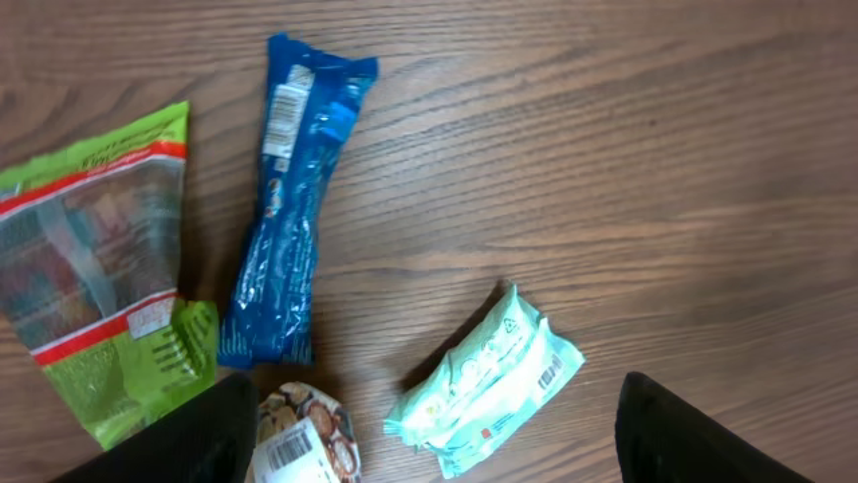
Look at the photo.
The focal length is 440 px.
Q1. A crop window is centered on the pale green packet located at x=511, y=366. To re-center it on the shiny blue packet located at x=319, y=82, which way should it slide, right or left?
Options: left | right
A1. left

Q2. For someone opposite the camera, to bring the pale green packet located at x=511, y=366 closer to the shiny blue packet located at x=319, y=82, should I say move it to your right or left?
Options: left | right
A2. right

Q3. Reading the picture upward from its lower edge, which comes last, the shiny blue packet located at x=319, y=82 or the pale green packet located at x=511, y=366?
Options: the pale green packet | the shiny blue packet
A3. the shiny blue packet

